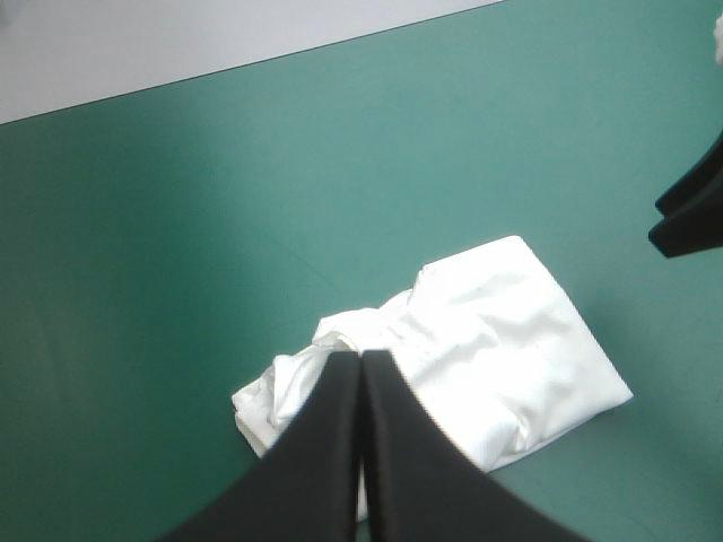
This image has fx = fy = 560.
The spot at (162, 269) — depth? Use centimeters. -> About 50.2 centimeters.
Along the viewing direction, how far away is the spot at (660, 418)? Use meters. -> About 0.433 meters.
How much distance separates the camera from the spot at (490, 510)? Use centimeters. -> About 6.3 centimeters.
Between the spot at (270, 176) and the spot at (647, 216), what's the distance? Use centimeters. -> About 36.0 centimeters.
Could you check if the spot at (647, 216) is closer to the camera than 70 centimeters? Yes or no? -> Yes.
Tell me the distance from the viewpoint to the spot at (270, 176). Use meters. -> About 0.552 meters.
